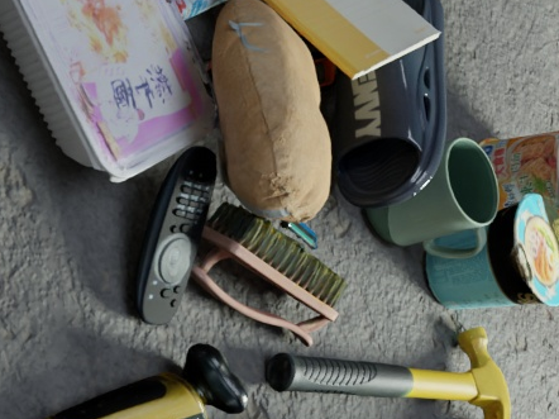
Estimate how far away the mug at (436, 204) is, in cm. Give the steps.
Edge pixels: (379, 237), (487, 154)
Actual span parallel to the image plane: about 12.9 cm
Apparent span = sqrt((487 - 379)^2 + (237 - 154)^2) = 136 px
Focal length: about 1160 px
Depth = focal length * actual span / apparent span = 1160 * 12.9 / 136 = 110.0 cm
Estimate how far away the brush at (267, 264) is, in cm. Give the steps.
Edge pixels: (202, 230), (338, 315)
Actual span parallel to the image plane: about 12.9 cm
Apparent span = sqrt((338 - 202)^2 + (315 - 230)^2) = 160 px
Depth = focal length * actual span / apparent span = 1160 * 12.9 / 160 = 93.5 cm
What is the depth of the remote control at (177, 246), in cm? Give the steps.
Edge pixels: (198, 146), (148, 323)
Actual span parallel to the image plane: about 13.6 cm
Apparent span = sqrt((198 - 148)^2 + (323 - 146)^2) = 184 px
Depth = focal length * actual span / apparent span = 1160 * 13.6 / 184 = 85.7 cm
